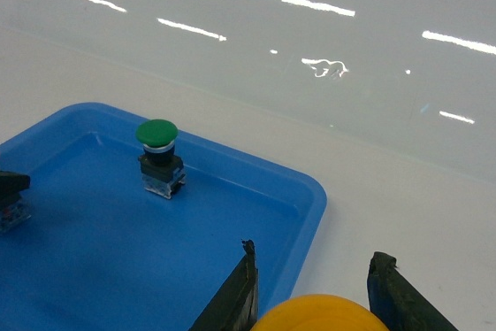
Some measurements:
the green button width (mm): 37
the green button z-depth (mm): 325
